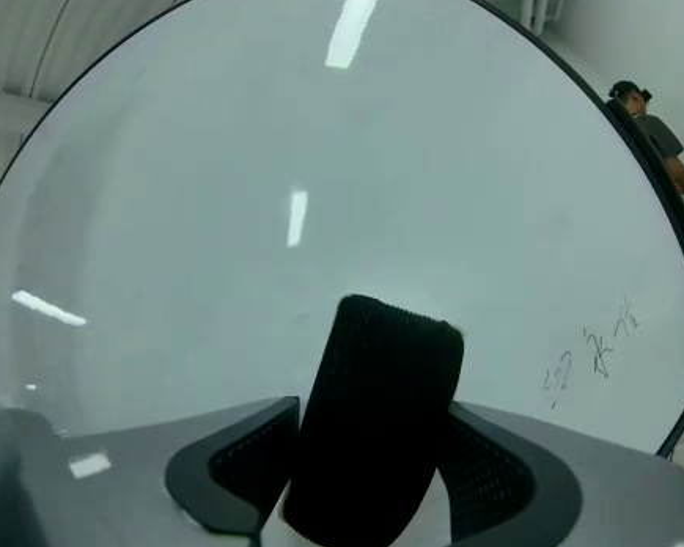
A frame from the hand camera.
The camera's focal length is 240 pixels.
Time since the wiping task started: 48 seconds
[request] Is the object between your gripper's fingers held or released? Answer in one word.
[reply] Held
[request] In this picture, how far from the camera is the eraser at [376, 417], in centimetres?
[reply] 7.4
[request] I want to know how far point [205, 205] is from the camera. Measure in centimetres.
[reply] 13.7
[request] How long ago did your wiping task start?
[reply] Your wiping task started 48 seconds ago.
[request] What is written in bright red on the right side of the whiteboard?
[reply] The writing on the right side of the whiteboard is dark, not bright red.
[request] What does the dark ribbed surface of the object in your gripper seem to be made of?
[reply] Felt or fabric
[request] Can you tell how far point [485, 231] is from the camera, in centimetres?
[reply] 11.7
